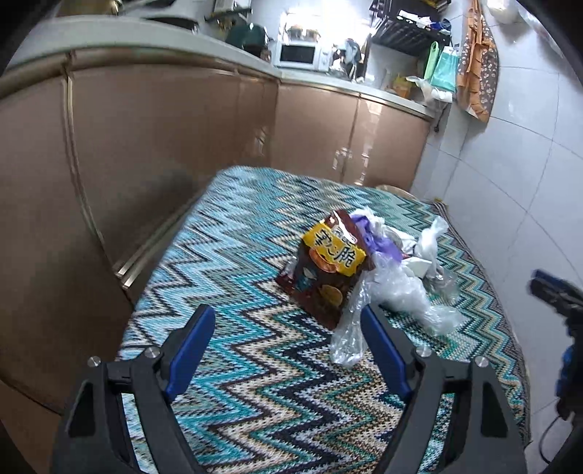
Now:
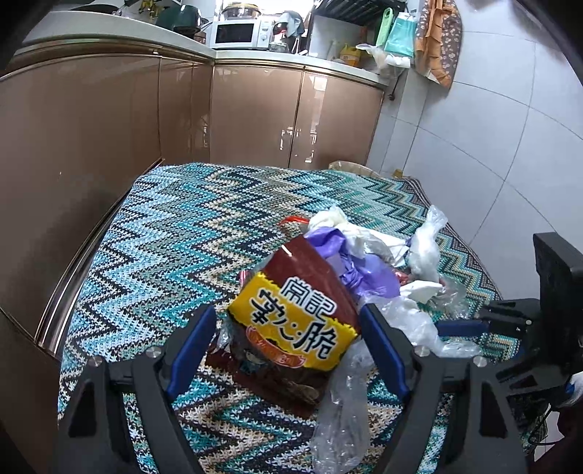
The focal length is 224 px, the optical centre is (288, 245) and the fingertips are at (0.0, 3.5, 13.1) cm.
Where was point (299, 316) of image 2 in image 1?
[338, 243]
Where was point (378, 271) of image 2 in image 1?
[388, 244]
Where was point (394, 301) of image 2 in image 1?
[395, 262]
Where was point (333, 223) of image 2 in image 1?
[363, 214]
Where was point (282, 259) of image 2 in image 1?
[334, 217]
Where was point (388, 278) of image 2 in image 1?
[394, 250]
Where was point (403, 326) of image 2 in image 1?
[398, 280]
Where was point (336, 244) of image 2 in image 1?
[363, 223]
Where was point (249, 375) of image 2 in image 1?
[300, 292]
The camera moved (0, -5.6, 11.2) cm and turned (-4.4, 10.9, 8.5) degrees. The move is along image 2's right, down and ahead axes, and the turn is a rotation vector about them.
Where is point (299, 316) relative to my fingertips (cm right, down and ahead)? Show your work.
Same point in image 1: (338, 243)
Lens distortion: small
Corrected for the turn = (338, 243) rotated by (4.4, -10.9, -8.5) degrees = (293, 222)
Disparity in y = 222 - 316 = -94 px
Pixels from centre = 222 - 245 = -23 px
Depth = (focal length · move down - pixels from centre · move ahead) / disparity = (224 · (-5.6) - (-23) · 11.2) / (-94) = (-1254.4 - (-257.6)) / (-94) = -996.8 / (-94) = 10.6 cm
Right of the camera ≈ 0.6 cm
Down from the camera ≈ 3.5 cm
Offset = (right, down, depth) - fingertips = (0.6, 3.5, 10.6) - (0.0, 3.5, 13.1) = (0.6, 0.0, -2.5) cm
Between the fingers? yes
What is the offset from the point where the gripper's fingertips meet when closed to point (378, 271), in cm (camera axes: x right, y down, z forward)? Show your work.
Same point in image 1: (388, 244)
Lens distortion: small
Corrected for the turn = (388, 244) rotated by (4.4, -10.9, -8.5) degrees = (338, 216)
Disparity in y = 216 - 271 = -55 px
Pixels from centre = 216 - 245 = -29 px
Depth = (focal length · move down - pixels from centre · move ahead) / disparity = (224 · (-5.6) - (-29) · 11.2) / (-55) = (-1254.4 - (-324.8)) / (-55) = -929.6 / (-55) = 16.9 cm
Right of the camera ≈ 7.2 cm
Down from the camera ≈ 2.1 cm
Offset = (right, down, depth) - fingertips = (7.2, 2.1, 16.9) - (0.0, 3.5, 13.1) = (7.2, -1.4, 3.8) cm
Between the fingers? no
